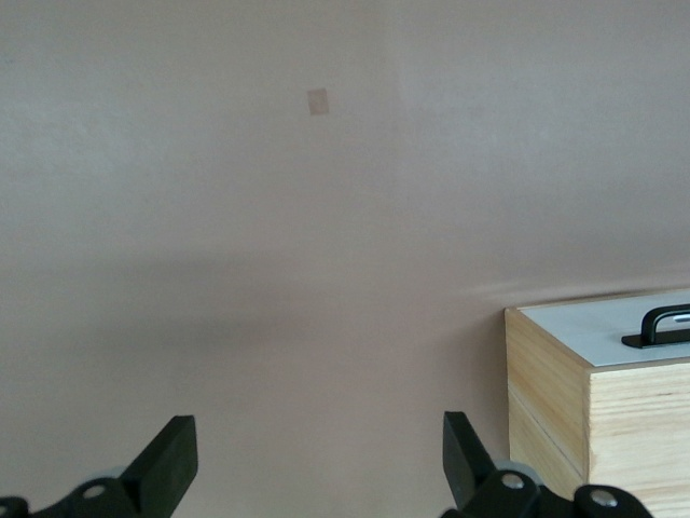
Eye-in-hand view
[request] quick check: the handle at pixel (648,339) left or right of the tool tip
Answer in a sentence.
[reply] With respect to the fingers, the handle at pixel (648,339) is located on the right.
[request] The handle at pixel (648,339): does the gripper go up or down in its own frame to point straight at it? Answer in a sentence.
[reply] To aim directly at the handle at pixel (648,339), the end effector must shift, in its own frame, down.
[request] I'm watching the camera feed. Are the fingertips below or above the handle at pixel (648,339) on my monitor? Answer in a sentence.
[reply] The fingertips appear below the handle at pixel (648,339) in the shot.
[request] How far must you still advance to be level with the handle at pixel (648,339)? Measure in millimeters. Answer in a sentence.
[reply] The axial distance from the jaws to the handle at pixel (648,339) is 249 mm.
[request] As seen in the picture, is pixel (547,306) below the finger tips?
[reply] No.
